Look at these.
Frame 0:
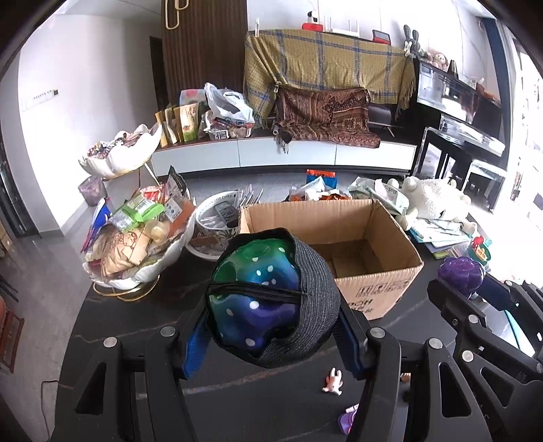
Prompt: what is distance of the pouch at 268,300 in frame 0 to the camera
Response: About 0.071 m

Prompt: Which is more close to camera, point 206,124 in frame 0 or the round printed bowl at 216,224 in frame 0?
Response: The round printed bowl at 216,224 in frame 0

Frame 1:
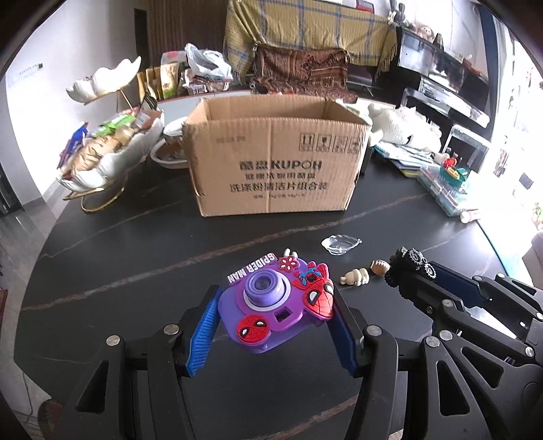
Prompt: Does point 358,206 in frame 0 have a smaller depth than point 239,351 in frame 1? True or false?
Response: False

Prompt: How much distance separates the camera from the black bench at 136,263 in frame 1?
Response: About 0.261 m

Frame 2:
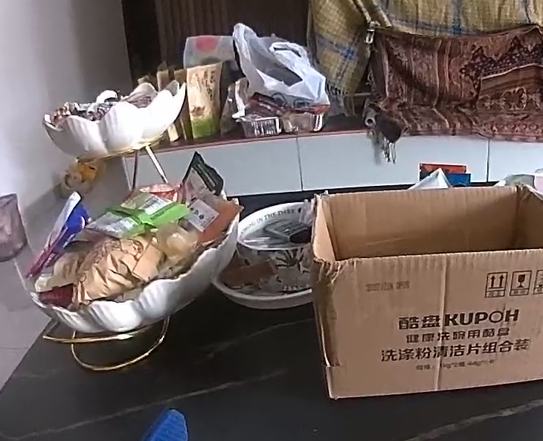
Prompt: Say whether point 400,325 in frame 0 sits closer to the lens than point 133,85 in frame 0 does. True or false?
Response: True

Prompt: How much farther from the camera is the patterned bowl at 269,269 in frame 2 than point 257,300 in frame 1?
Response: 0.472 m

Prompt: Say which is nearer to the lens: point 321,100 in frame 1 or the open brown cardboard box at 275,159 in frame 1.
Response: The open brown cardboard box at 275,159 in frame 1

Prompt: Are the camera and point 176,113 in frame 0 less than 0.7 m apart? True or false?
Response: False

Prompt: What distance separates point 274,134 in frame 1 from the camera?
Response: About 0.221 m

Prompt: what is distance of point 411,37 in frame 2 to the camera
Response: About 1.494 m

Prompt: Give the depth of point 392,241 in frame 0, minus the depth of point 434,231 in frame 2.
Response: -0.177 m

